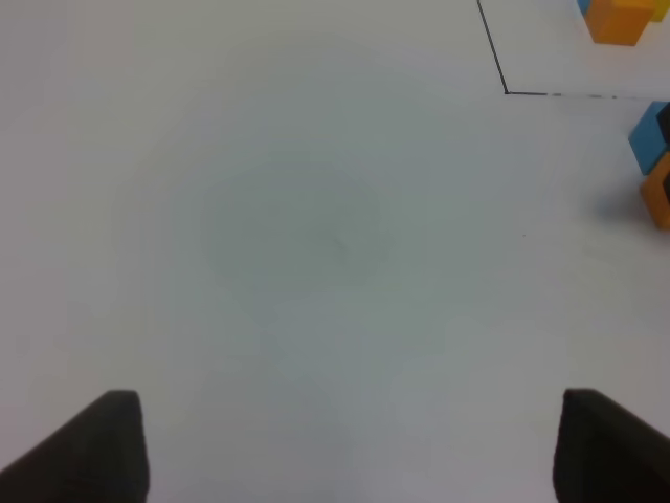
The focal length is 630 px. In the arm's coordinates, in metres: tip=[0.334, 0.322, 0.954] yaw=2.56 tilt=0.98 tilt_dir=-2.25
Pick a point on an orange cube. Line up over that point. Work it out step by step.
Orange cube: at (654, 189)
Going straight down, the gripper lands: below the image
Offset right in the image: about 0.255 m
Offset up in the image: about 0.242 m
Image right, in the arm's axes = (cos(yaw), sin(yaw)) = (cos(2.56), sin(2.56)) = (-0.836, 0.549)
Image up, in the arm's axes = (-sin(yaw), cos(yaw)) = (-0.549, -0.836)
Move = offset right * image right + offset up * image up = 0.255 * (-0.836, 0.549) + 0.242 * (-0.549, -0.836) = (-0.346, -0.062) m
Goal = tip + move = (0.334, 0.322) + (-0.346, -0.062) = (-0.012, 0.260) m
Distance to move = sqrt((-0.346)^2 + (-0.062)^2) = 0.352 m
Already lined up (within 0.02 m)? 0.352 >= 0.02, so no
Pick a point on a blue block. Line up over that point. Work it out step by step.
Blue block: at (647, 141)
Going straight down, the gripper lands: below the image
Offset right in the image: about 0.259 m
Offset up in the image: about 0.284 m
Image right, in the arm's axes = (cos(yaw), sin(yaw)) = (cos(2.56), sin(2.56)) = (-0.836, 0.549)
Image up, in the arm's axes = (-sin(yaw), cos(yaw)) = (-0.549, -0.836)
Move = offset right * image right + offset up * image up = 0.259 * (-0.836, 0.549) + 0.284 * (-0.549, -0.836) = (-0.372, -0.095) m
Goal = tip + move = (0.334, 0.322) + (-0.372, -0.095) = (-0.038, 0.227) m
Distance to move = sqrt((-0.372)^2 + (-0.095)^2) = 0.384 m
Already lined up (within 0.02 m)? 0.384 >= 0.02, so no
